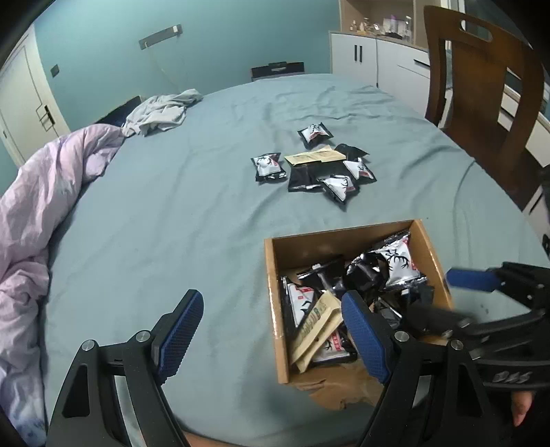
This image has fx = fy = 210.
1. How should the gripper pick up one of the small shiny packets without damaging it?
Pinch it gently by an edge.
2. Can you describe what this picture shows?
Black robotic grippers with blue pads are near an open cardboard box of small packets on a bed with a pale blue-green sheet, with more packets lying on the sheet beyond it.
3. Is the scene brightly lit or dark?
Brightly lit.
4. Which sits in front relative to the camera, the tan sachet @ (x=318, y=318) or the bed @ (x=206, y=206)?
tan sachet
